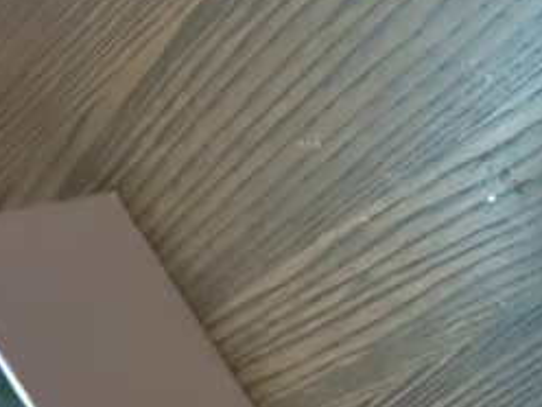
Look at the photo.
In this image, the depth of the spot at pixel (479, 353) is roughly 0.293 meters.
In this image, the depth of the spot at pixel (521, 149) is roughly 0.273 meters.
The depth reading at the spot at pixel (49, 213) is 0.330 meters.
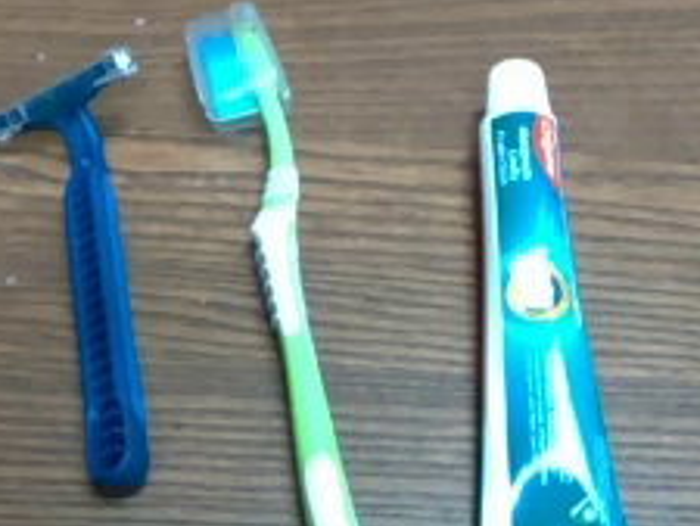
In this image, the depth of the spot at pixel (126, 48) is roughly 0.298 meters.
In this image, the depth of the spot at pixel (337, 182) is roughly 0.272 meters.
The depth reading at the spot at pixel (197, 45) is 0.296 meters.
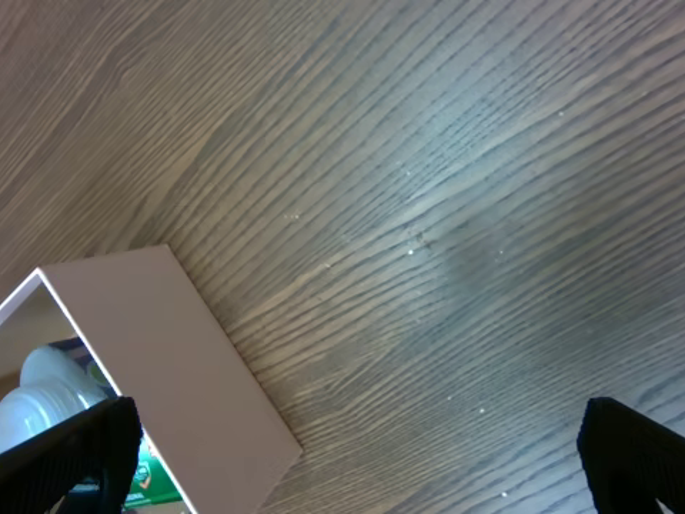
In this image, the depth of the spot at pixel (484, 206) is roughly 0.274 meters.
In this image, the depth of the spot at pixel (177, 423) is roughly 0.269 meters.
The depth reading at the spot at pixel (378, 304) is 0.306 meters.
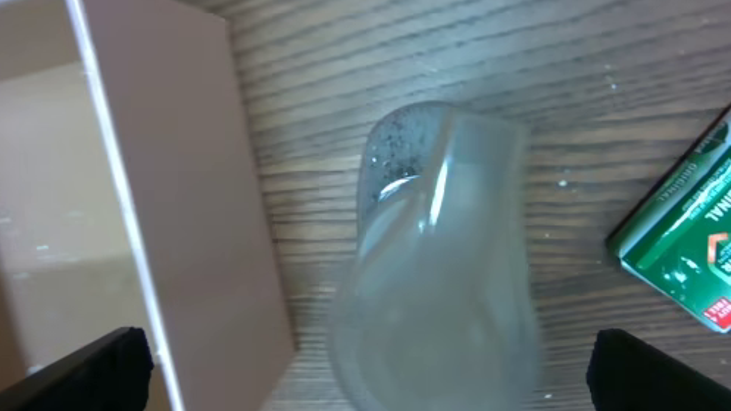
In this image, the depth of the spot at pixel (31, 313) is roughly 0.300 meters.
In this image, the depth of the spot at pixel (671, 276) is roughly 0.201 meters.
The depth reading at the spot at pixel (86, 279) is 0.288 meters.
